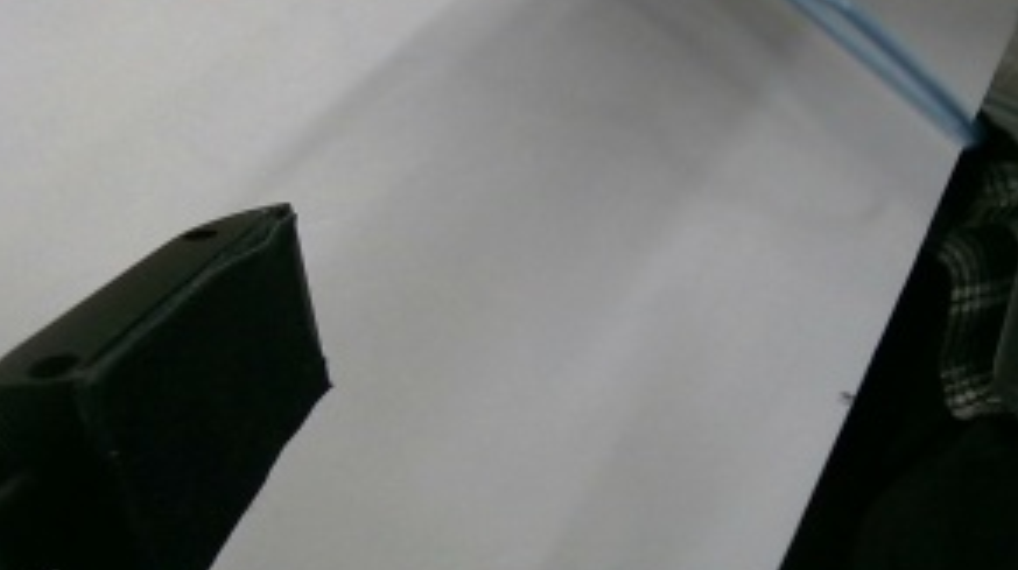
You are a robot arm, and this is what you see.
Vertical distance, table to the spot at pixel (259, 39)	0.0 in
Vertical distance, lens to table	6.8 in
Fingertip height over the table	3.4 in
